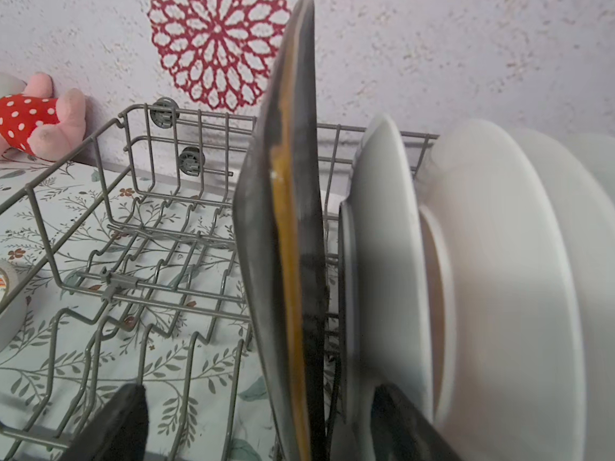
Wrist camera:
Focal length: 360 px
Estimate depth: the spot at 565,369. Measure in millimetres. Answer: 100 millimetres.
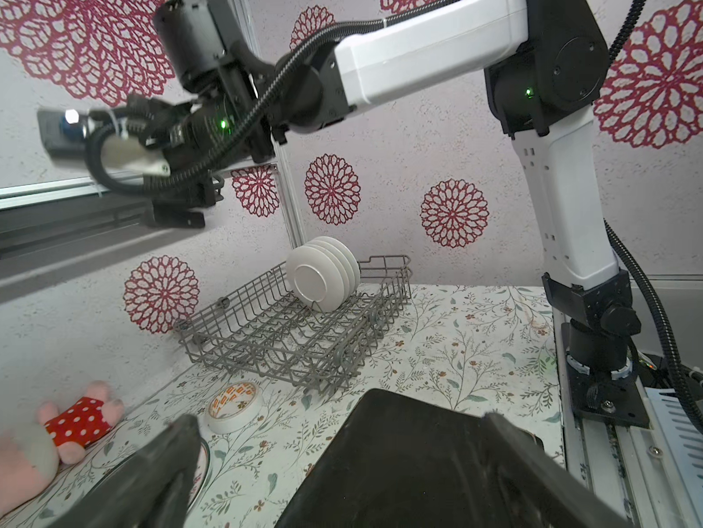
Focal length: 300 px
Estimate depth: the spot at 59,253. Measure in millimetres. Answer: 534 millimetres.
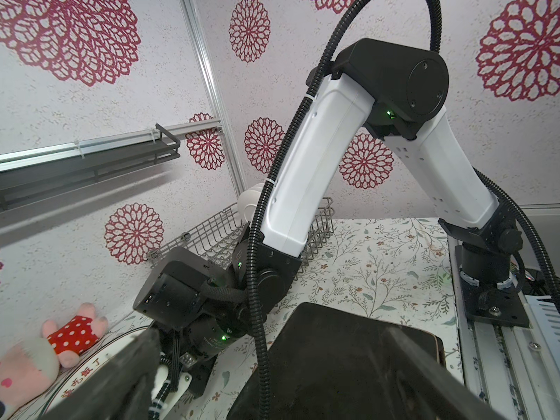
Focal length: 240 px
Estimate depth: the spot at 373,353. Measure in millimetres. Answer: 311 millimetres.
